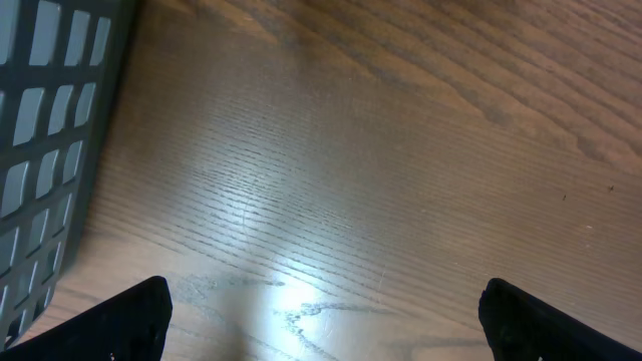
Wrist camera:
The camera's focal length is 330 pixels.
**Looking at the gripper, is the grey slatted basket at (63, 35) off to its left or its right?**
left

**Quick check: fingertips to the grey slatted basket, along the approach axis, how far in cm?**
8.6

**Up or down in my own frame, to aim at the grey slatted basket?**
up

